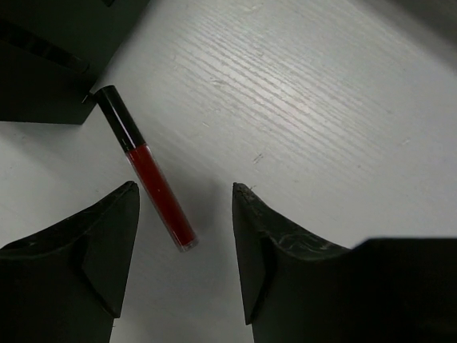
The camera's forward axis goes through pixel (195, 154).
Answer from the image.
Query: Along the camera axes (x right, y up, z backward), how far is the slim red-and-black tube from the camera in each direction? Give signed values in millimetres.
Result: [-26, -11, -181]
